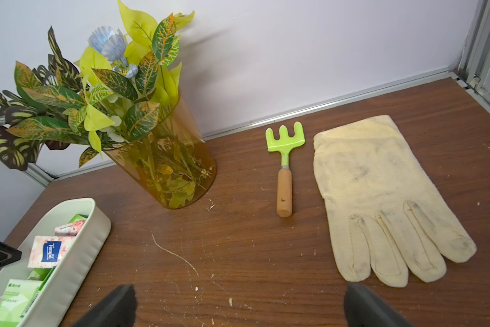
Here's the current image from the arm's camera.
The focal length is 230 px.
Operator: If you trim the photo inward from its right edge, which gets cut off first, the soiled glove or the green rake?
Robot: The soiled glove.
Operator: Suppose a coordinate system puts the green rake at a lower x than the soiled glove. Toward which image side, left or right, does x increase?
Robot: Right.
